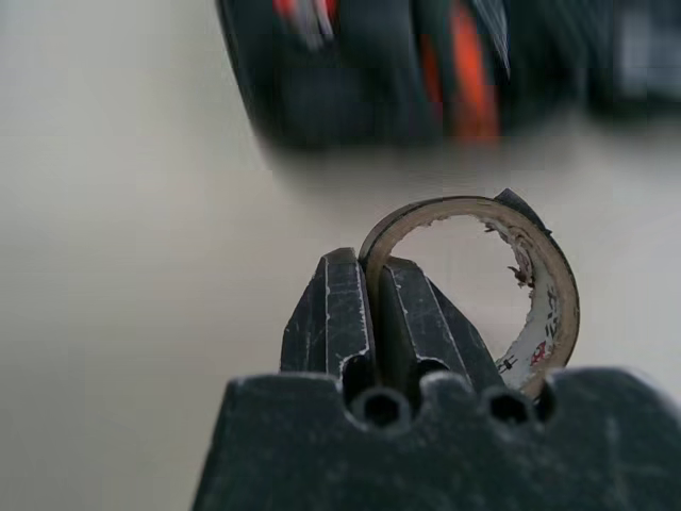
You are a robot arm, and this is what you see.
Prompt: How far does the camera sit from pixel x=481, y=199 (millimetres)?
Response: 99 mm

Prompt: How far does the camera sit from pixel x=651, y=408 (millimetres)?
Response: 55 mm

Prompt: How far does the camera sit from pixel x=289, y=188 (millimetres)?
Response: 168 mm

